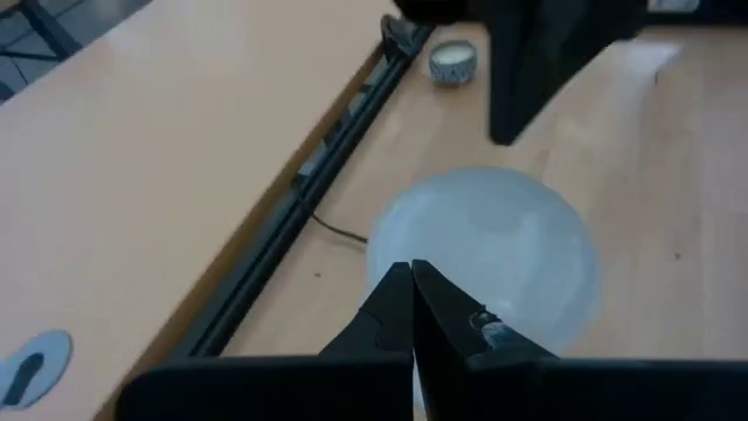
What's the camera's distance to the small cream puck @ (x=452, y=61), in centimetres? 48.5 cm.
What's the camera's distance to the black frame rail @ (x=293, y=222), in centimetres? 39.3 cm.
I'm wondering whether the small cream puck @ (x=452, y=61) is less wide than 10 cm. Yes.
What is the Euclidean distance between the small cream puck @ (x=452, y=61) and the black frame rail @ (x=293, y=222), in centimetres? 29.0 cm.
